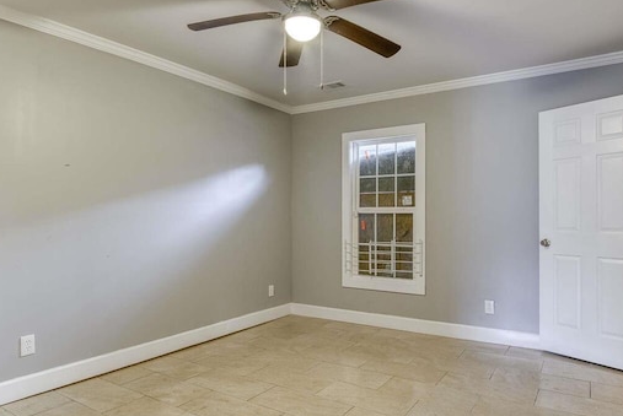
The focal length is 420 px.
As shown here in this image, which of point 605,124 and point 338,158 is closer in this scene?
point 605,124

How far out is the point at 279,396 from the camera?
8.73ft

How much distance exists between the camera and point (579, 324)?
10.6ft

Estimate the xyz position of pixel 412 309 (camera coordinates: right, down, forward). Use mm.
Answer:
(1026, 1038, 4207)

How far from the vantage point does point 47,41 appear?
2833mm

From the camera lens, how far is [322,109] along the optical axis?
4.80 m

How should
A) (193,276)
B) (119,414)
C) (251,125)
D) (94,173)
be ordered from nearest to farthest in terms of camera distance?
(119,414), (94,173), (193,276), (251,125)

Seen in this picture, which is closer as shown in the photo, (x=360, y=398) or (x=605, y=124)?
(x=360, y=398)

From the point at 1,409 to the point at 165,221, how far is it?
163 cm

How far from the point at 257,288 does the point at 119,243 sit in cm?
166

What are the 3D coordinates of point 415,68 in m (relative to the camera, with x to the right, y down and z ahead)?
(0.90, -1.21, 3.63)

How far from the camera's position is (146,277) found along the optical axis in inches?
133

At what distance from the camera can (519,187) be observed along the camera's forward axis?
3690mm

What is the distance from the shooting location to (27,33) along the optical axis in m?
2.74

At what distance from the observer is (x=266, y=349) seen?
3.63 meters

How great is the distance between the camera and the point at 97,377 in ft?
9.81

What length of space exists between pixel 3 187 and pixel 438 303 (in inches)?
143

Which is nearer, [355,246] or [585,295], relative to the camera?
[585,295]

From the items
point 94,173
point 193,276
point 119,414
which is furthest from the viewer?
point 193,276

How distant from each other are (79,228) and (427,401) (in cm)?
261

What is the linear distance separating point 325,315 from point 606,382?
105 inches

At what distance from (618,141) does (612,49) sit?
2.39 ft

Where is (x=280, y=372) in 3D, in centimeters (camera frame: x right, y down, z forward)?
(-23, 123, 308)
